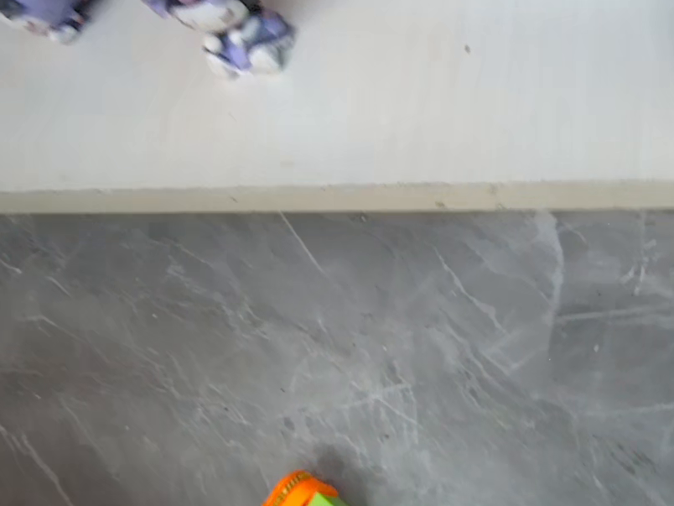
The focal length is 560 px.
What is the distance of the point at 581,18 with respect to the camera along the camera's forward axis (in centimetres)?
19.7

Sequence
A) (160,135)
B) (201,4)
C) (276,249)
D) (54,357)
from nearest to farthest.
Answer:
(201,4) < (160,135) < (276,249) < (54,357)

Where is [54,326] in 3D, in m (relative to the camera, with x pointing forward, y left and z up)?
(0.342, 0.139, -0.038)

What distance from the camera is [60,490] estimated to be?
0.297 metres

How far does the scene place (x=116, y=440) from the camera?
0.294 m

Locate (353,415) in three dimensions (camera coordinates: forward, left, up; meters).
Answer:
(0.245, -0.009, -0.066)

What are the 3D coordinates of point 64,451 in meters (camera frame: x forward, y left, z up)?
(0.305, 0.123, -0.090)

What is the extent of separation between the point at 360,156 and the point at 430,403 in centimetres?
9.7

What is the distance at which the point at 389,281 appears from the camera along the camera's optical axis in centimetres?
26.5

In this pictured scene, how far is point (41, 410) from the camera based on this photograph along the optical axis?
32.2 centimetres

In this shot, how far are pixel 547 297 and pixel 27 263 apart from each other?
0.955ft

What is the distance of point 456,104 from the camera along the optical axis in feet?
0.676

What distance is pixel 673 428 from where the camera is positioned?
0.183 meters

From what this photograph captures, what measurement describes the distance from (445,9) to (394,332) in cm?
12.7

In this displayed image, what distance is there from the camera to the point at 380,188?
0.684 ft

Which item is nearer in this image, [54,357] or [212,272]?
[212,272]

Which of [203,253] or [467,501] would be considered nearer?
[467,501]

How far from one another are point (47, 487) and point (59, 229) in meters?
0.136

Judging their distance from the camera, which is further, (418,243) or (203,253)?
(203,253)

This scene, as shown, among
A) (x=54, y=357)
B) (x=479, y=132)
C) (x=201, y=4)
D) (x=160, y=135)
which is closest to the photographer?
(x=479, y=132)

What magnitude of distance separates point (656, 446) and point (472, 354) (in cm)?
8.2

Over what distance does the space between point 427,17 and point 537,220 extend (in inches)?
3.56

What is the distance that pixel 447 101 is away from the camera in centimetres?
20.8
